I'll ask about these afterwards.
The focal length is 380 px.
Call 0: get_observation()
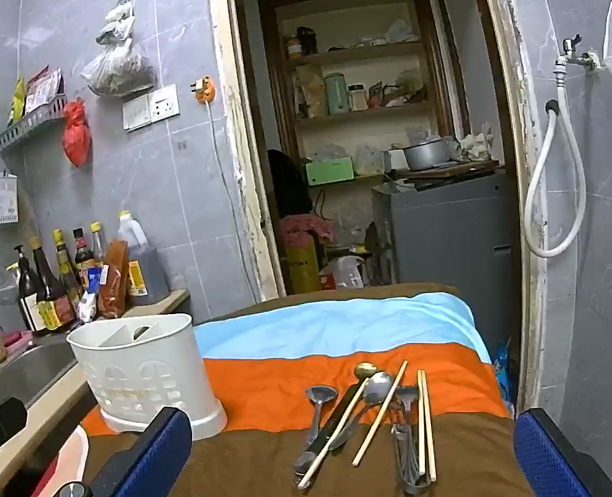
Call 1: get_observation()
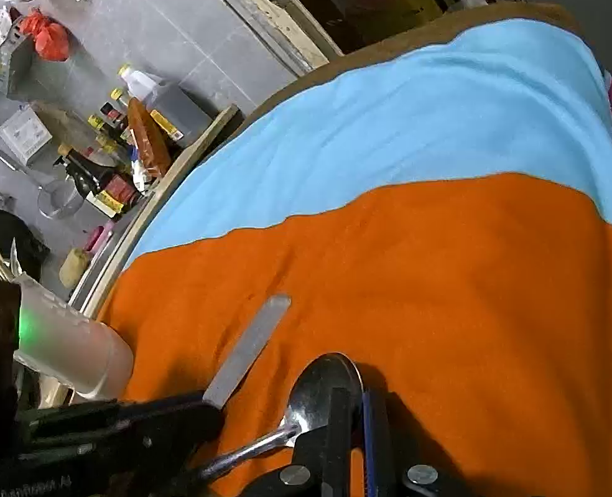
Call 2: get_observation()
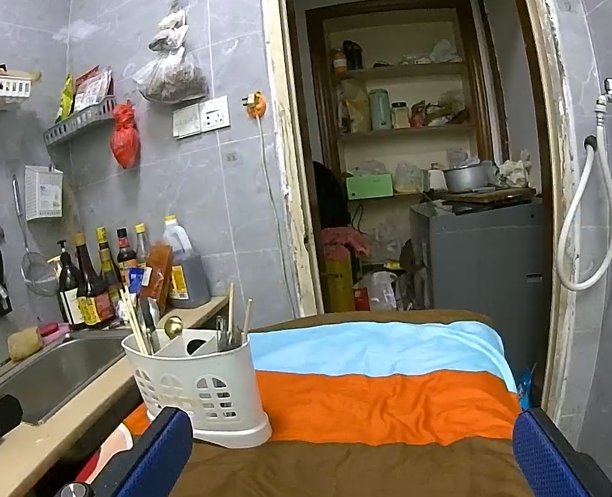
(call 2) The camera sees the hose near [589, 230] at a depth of 0.806 metres.
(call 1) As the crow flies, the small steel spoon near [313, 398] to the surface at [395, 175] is 0.116 metres.
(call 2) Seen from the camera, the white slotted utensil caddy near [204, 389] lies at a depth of 0.403 metres.
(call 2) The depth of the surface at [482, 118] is 1.906 metres.
